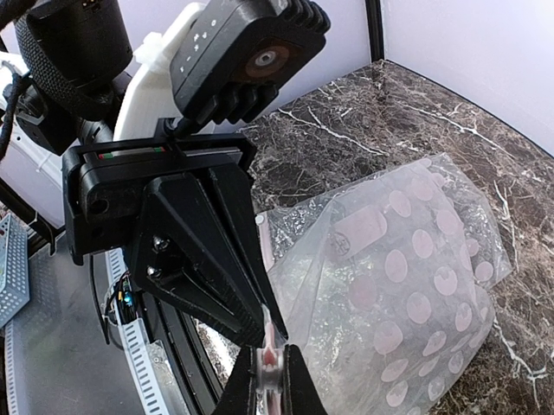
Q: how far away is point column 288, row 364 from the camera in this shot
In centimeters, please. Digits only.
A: 7.8
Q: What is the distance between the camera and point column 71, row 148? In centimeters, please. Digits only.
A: 9.7
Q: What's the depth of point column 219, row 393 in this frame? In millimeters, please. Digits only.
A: 329
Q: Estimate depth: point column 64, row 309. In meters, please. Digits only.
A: 0.467
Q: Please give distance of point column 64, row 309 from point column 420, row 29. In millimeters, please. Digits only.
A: 1007
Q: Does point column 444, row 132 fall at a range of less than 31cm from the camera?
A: No
